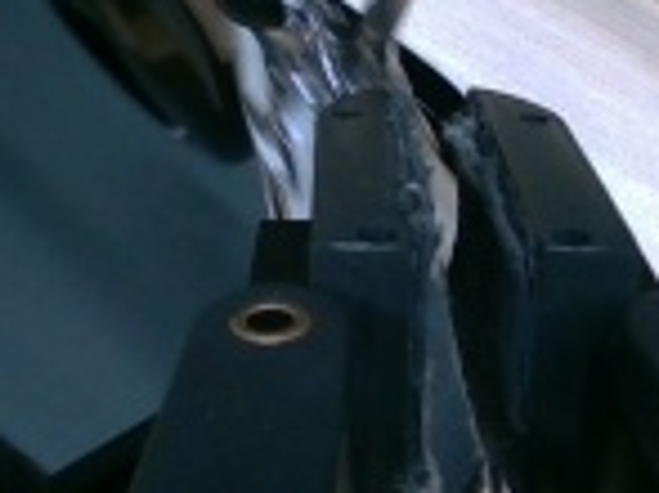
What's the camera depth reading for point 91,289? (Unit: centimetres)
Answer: 27.5 centimetres
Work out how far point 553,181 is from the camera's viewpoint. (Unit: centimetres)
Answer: 8.7 centimetres
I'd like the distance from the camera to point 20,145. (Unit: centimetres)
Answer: 28.4 centimetres
